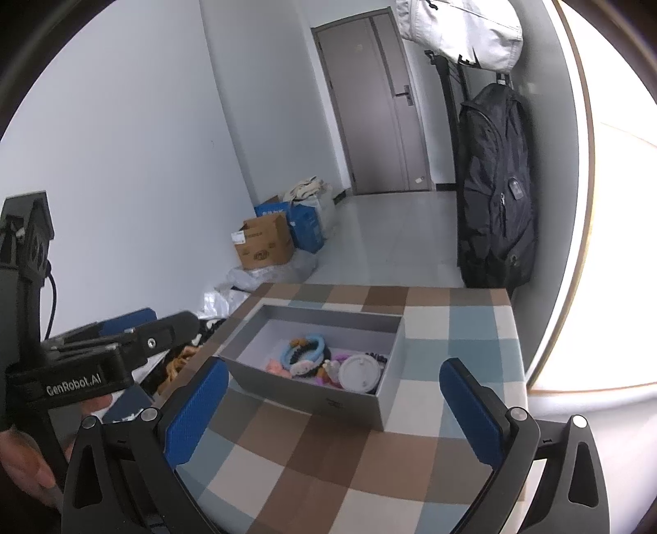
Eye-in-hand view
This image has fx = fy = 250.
Relative to the camera, point (539, 339) sits at a depth of 35 cm.
The photo places point (132, 187) at a depth of 73 cm.
Straight-line distance, point (150, 234) to point (539, 339): 131 cm.
Measured in 3D, the distance from point (324, 327) to point (132, 187) is 103 cm.
The camera is separated from point (213, 311) by 112 cm.
Point (161, 169) sits 84 cm from the camera.
The 3D distance between point (541, 266) and point (161, 169) comes to 135 cm.
From the viewpoint of this photo, point (150, 234) is 85 cm away.
